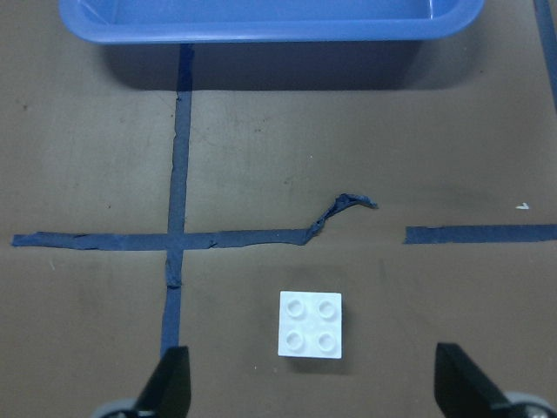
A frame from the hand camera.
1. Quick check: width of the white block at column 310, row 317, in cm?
3.1 centimeters.
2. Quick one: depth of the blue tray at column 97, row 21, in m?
0.264 meters.
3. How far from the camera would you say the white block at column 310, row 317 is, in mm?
205 millimeters.
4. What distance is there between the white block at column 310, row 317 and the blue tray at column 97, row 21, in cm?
23.2 centimeters.
